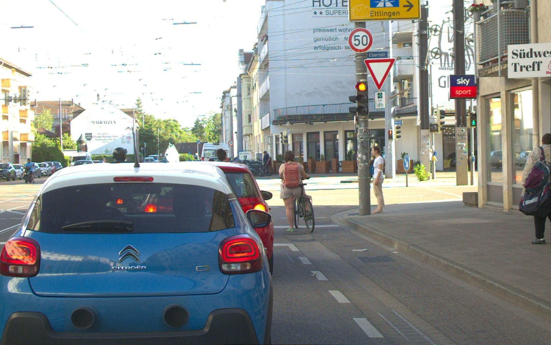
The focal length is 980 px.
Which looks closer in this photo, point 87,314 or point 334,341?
point 87,314

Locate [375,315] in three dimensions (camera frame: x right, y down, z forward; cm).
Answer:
(101, 143, 972)

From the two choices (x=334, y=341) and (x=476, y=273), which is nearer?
(x=334, y=341)

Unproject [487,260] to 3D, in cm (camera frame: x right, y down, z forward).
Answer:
(278, 119, 1282)

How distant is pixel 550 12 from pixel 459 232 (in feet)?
15.8

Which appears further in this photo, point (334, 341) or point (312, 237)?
point (312, 237)

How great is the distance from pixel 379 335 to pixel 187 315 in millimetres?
3401

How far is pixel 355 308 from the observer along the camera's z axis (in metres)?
10.1

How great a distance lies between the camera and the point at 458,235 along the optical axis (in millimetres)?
16577

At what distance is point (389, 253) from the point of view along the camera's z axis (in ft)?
50.8

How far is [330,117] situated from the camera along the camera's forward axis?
67.6 m

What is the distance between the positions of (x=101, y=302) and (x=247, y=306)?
32.6 inches

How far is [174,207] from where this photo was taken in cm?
571

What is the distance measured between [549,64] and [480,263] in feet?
20.5

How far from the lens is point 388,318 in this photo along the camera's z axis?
9.63m

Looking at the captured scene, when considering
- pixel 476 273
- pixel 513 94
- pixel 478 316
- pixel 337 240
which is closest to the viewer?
pixel 478 316

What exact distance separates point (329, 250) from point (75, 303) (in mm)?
11456

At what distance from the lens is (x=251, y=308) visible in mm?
5645

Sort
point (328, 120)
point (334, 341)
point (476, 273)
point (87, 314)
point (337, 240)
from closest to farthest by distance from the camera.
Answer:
point (87, 314)
point (334, 341)
point (476, 273)
point (337, 240)
point (328, 120)

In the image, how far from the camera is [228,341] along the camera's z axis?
5.53 m

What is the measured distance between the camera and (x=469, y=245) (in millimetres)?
14907

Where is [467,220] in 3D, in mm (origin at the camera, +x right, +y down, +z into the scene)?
(3864, 1015, 19555)

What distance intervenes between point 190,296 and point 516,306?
5242 millimetres
